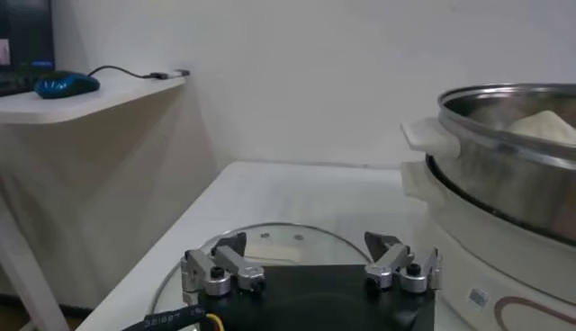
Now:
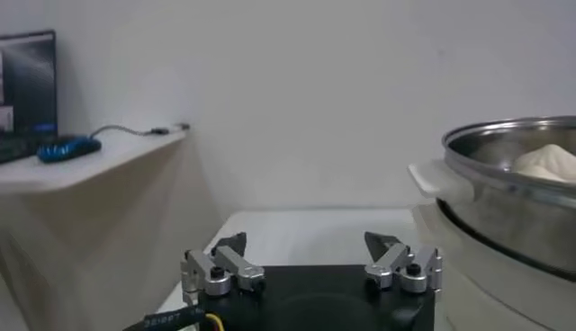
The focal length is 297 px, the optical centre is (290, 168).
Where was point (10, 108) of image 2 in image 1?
[5, 41]
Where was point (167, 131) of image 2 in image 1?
[167, 77]
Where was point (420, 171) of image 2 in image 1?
[413, 127]
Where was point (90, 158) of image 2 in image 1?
[88, 97]
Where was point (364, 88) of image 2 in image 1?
[370, 44]
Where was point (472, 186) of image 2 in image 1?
[459, 142]
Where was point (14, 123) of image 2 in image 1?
[11, 57]
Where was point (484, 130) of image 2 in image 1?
[481, 93]
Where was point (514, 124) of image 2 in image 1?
[511, 89]
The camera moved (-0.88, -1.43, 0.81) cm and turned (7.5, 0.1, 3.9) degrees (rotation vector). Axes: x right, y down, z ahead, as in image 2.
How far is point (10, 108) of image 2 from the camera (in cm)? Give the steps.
Same point in image 1: (5, 41)
Lens distortion: small
With the camera's turn undone = (5, 41) rotated by (-7.5, -0.1, -3.9) degrees = (9, 103)
Disparity in y = 103 - 108 = -5 px, too small to triangulate
Depth: about 71.0 cm
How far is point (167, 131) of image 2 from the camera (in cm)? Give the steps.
Same point in image 1: (167, 77)
Lens distortion: small
With the camera's turn undone = (167, 77) rotated by (-7.5, -0.1, -3.9) degrees = (165, 126)
Disparity in y = 126 - 131 = -5 px, too small to triangulate
Depth: about 63.9 cm
